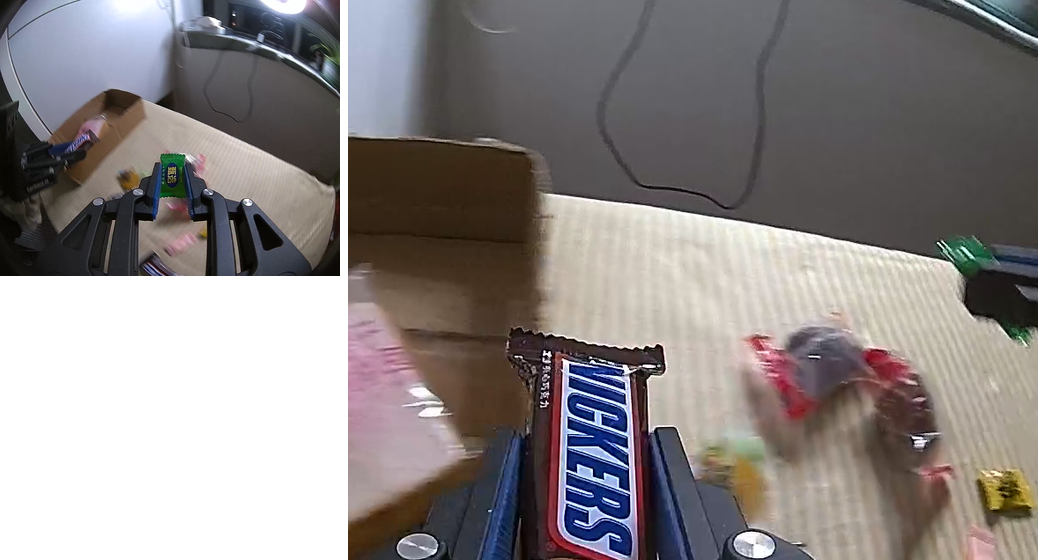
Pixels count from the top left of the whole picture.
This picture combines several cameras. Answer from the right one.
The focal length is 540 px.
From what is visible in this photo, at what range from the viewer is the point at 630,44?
0.56 meters

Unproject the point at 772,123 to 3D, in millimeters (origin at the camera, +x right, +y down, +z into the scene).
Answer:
(103, -193, 652)

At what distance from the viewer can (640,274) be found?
0.31 m

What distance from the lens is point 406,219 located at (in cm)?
27.6

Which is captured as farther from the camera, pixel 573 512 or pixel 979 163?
pixel 979 163

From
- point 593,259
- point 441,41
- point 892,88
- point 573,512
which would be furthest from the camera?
point 892,88

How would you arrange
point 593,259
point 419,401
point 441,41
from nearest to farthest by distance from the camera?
point 419,401 < point 593,259 < point 441,41

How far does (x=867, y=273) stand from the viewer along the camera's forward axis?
14.74 inches

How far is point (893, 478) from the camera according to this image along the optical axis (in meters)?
0.25

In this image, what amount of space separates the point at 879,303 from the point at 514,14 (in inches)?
18.45

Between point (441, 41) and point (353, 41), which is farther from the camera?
point (441, 41)

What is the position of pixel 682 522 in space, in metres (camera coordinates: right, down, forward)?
(-0.001, 0.040, 0.084)

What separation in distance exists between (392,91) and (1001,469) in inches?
22.36

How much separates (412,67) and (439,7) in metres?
0.10

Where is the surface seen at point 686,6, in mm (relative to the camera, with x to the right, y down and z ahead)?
(5, -297, 540)

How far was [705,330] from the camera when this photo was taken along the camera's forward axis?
0.29 meters

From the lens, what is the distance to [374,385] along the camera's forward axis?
16.5cm

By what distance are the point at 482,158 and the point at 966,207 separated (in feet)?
2.40

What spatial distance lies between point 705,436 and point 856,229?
1.962ft

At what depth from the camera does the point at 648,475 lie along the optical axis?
0.10 metres

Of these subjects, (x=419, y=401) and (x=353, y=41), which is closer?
(x=419, y=401)

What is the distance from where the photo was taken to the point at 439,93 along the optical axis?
565 mm

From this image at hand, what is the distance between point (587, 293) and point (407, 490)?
0.523 feet
